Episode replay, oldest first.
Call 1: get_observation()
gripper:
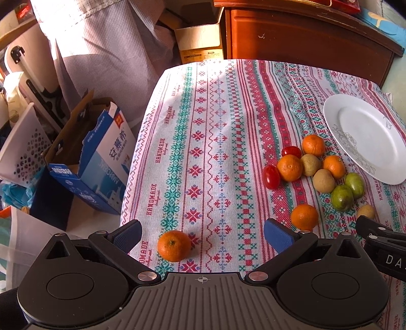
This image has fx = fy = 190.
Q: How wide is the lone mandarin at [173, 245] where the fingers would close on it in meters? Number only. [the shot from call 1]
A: 0.032
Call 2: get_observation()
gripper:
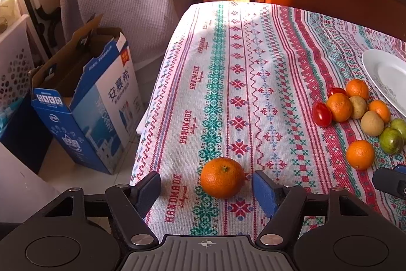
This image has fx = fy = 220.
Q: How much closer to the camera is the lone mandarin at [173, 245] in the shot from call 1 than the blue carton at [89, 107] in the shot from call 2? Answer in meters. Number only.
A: 0.224
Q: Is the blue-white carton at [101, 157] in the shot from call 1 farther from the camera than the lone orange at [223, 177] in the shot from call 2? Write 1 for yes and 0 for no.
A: 1
